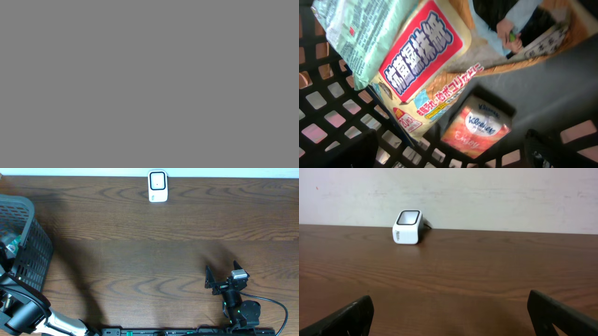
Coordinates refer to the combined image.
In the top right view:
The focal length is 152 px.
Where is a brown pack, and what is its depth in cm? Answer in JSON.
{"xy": [551, 32], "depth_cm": 8.4}
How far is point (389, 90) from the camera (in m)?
0.146
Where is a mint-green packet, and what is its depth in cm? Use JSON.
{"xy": [364, 34], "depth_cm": 10.7}
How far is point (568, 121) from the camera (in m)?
0.139
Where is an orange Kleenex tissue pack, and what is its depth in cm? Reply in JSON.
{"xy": [479, 126], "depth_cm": 15.6}
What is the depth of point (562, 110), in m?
0.143
